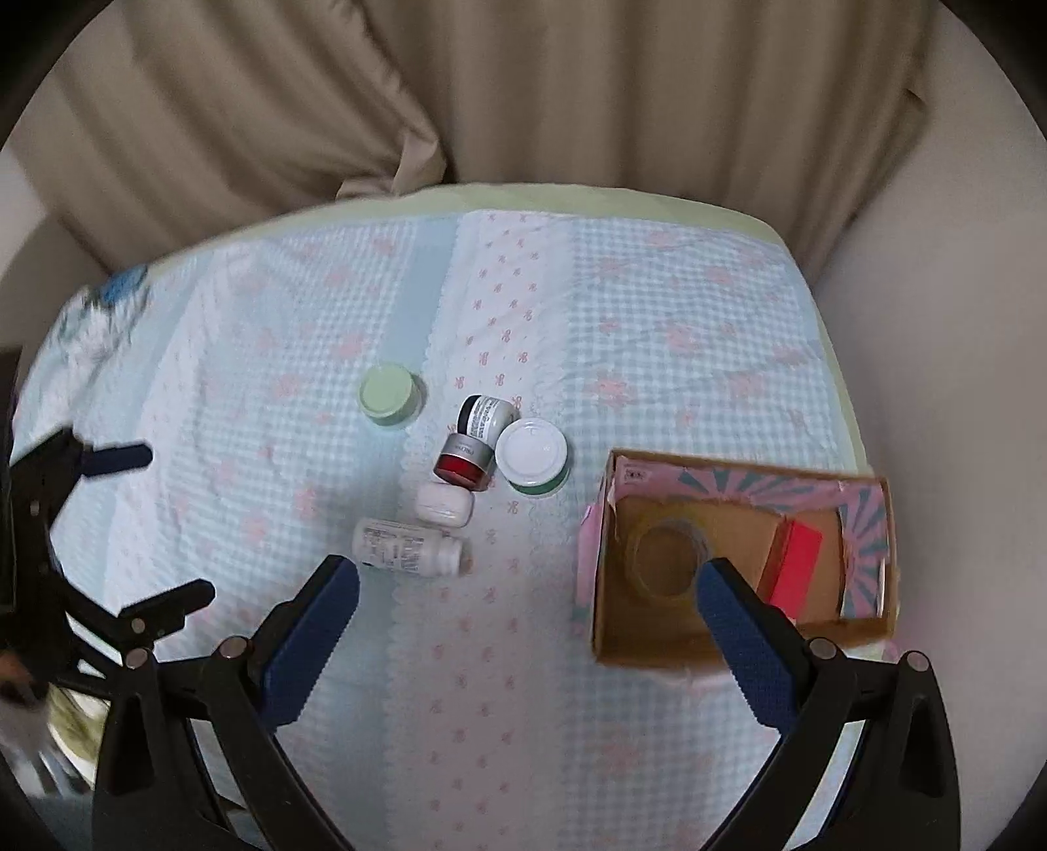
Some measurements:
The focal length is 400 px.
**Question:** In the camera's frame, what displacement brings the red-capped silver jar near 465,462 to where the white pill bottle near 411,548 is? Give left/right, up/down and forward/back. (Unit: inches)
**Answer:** left by 1.9 inches, down by 3.1 inches, back by 1.0 inches

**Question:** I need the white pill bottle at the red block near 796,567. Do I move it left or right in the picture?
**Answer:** right

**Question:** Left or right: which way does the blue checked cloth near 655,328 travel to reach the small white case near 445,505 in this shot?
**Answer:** left

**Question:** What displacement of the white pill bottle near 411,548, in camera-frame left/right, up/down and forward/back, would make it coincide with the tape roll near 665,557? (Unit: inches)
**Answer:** right by 9.4 inches, down by 0.5 inches, forward by 0.4 inches

